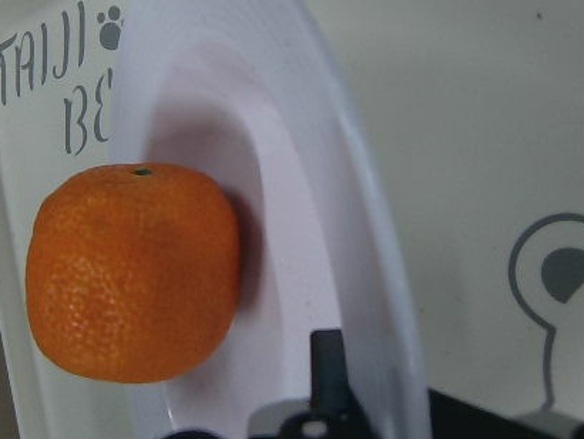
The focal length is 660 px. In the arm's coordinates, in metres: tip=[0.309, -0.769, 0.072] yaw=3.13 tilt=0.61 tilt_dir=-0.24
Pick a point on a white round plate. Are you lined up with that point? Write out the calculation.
White round plate: pixel (268, 147)
Where the gripper would land if lowered vertically: (450, 319)
Offset right in the image: about -0.039 m
Offset up in the image: about 0.056 m
Image right, in the arm's axes = (cos(yaw), sin(yaw)) = (cos(3.13), sin(3.13)) = (-1.000, 0.012)
Image up, in the arm's axes = (-sin(yaw), cos(yaw)) = (-0.012, -1.000)
Move = offset right * image right + offset up * image up = -0.039 * (-1.000, 0.012) + 0.056 * (-0.012, -1.000) = (0.038, -0.056) m
Target = tip + move = (0.309, -0.769) + (0.038, -0.056) = (0.347, -0.825) m
Distance to move = sqrt(0.038^2 + (-0.056)^2) = 0.068 m
Lined up (within 0.02 m)? 0.068 >= 0.02, so no
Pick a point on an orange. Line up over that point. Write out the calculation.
Orange: pixel (134, 272)
Where the gripper would land if lowered vertically: (450, 319)
Offset right in the image: about -0.064 m
Offset up in the image: about 0.020 m
Image right, in the arm's axes = (cos(yaw), sin(yaw)) = (cos(3.13), sin(3.13)) = (-1.000, 0.012)
Image up, in the arm's axes = (-sin(yaw), cos(yaw)) = (-0.012, -1.000)
Move = offset right * image right + offset up * image up = -0.064 * (-1.000, 0.012) + 0.020 * (-0.012, -1.000) = (0.064, -0.021) m
Target = tip + move = (0.309, -0.769) + (0.064, -0.021) = (0.373, -0.790) m
Distance to move = sqrt(0.064^2 + (-0.021)^2) = 0.067 m
Lined up before moving (within 0.02 m)? 0.067 >= 0.02, so no
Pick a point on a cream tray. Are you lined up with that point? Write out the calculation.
Cream tray: pixel (526, 3)
Where the gripper would land if lowered vertically: (450, 319)
Offset right in the image: about 0.029 m
Offset up in the image: about 0.097 m
Image right, in the arm's axes = (cos(yaw), sin(yaw)) = (cos(3.13), sin(3.13)) = (-1.000, 0.012)
Image up, in the arm's axes = (-sin(yaw), cos(yaw)) = (-0.012, -1.000)
Move = offset right * image right + offset up * image up = 0.029 * (-1.000, 0.012) + 0.097 * (-0.012, -1.000) = (-0.030, -0.097) m
Target = tip + move = (0.309, -0.769) + (-0.030, -0.097) = (0.279, -0.866) m
Distance to move = sqrt((-0.030)^2 + (-0.097)^2) = 0.102 m
Lined up (within 0.02 m)? 0.102 >= 0.02, so no
